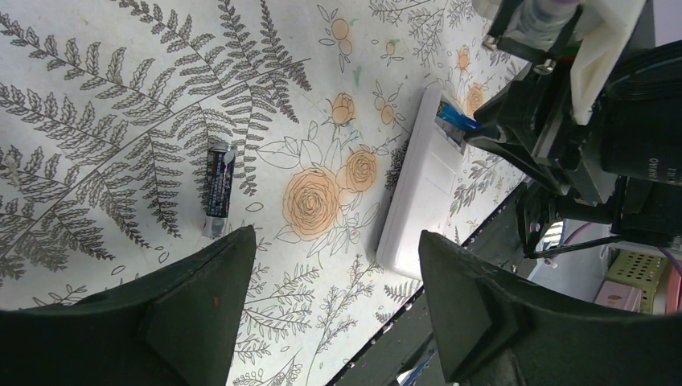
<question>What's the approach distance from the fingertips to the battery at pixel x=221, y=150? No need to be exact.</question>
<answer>About 3 cm, forward only.</answer>
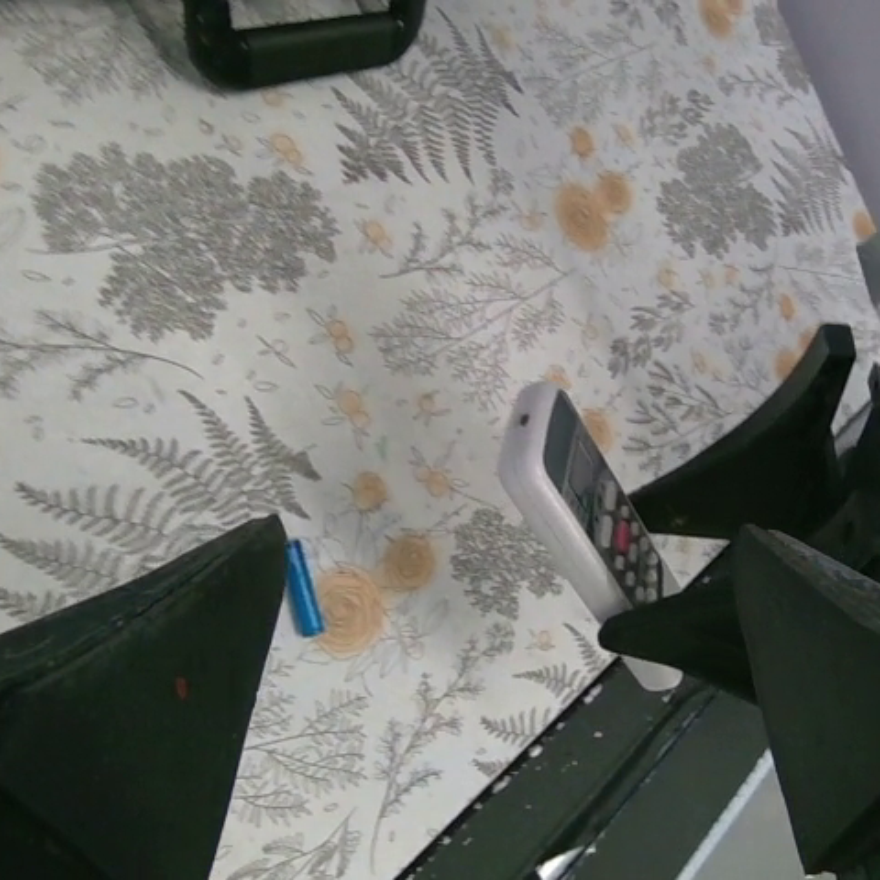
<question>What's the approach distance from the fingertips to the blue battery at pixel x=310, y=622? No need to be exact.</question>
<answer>About 8 cm, forward only.</answer>
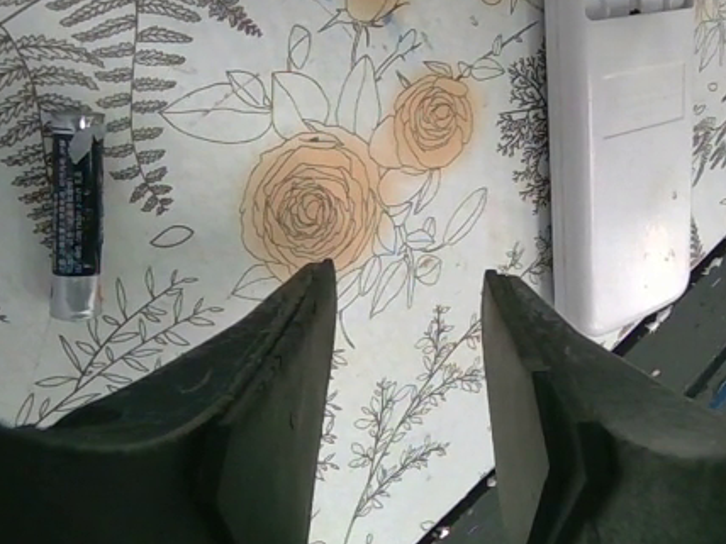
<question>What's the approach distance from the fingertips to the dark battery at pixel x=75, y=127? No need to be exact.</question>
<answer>About 2 cm, forward only.</answer>
